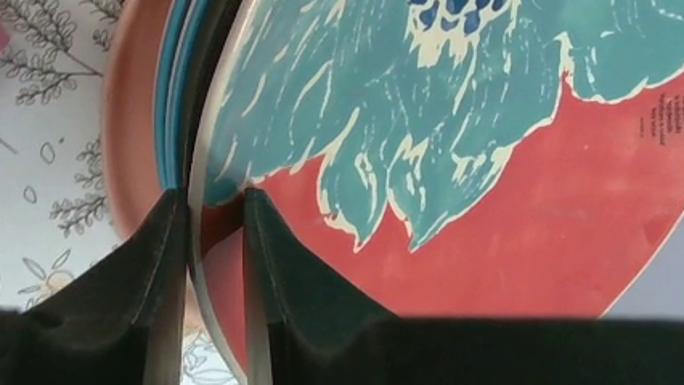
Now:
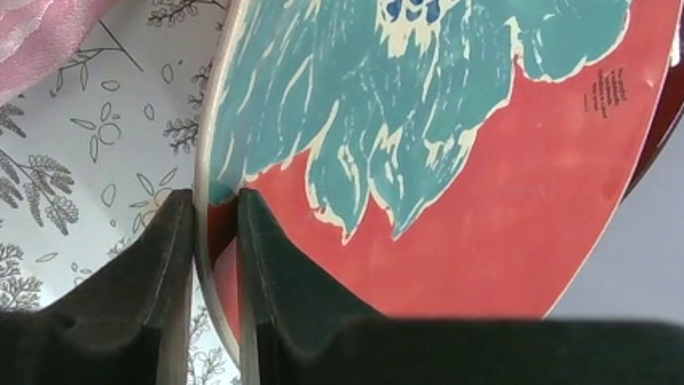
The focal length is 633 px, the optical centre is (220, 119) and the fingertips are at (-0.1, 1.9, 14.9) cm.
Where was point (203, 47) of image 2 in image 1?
[87, 122]
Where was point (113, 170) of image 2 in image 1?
out of view
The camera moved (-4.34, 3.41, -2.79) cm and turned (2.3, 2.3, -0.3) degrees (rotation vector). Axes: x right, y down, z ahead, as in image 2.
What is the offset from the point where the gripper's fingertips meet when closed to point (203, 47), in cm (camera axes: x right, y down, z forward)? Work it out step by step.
Same point in image 1: (87, 122)
Lens distortion: small
Without the rotation = (87, 122) rotated by (-2.3, -2.3, 0.3) degrees = (60, 147)
Disparity in x = 60 - 203 = -143 px
Pixels from centre = 60 - 220 = -160 px
Depth = (focal length * move right - pixels from centre * move ahead) / disparity = (633 * (-4.34) - (-160) * (-2.79)) / (-143) = (-2747.22 - 446.4) / (-143) = -3193.62 / (-143) = 22.3 cm
Right of the camera = (x - centre x) * depth / focal length = (203 - 220) * 22.3 / 633 = -0.6 cm
Down from the camera = (y - centre y) * depth / focal length = (47 - 119) * 22.3 / 633 = -2.5 cm
Offset = (right, down, depth) - fingertips = (-0.6, -2.5, 22.3) - (-0.1, 1.9, 14.9) = (-0.5, -4.4, 7.4) cm
Is that point where the fingertips would close? no
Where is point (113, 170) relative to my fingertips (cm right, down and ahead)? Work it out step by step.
Same point in image 1: out of view, so can't triangulate
Depth by eye: about 22.6 cm
Right of the camera = (x - centre x) * depth / focal length = (113 - 220) * 22.6 / 633 = -3.8 cm
Down from the camera = (y - centre y) * depth / focal length = (170 - 119) * 22.6 / 633 = 1.8 cm
Offset = (right, down, depth) - fingertips = (-3.8, 1.8, 22.6) - (-0.1, 1.9, 14.9) = (-3.7, -0.1, 7.7) cm
Is that point where the fingertips would close? no
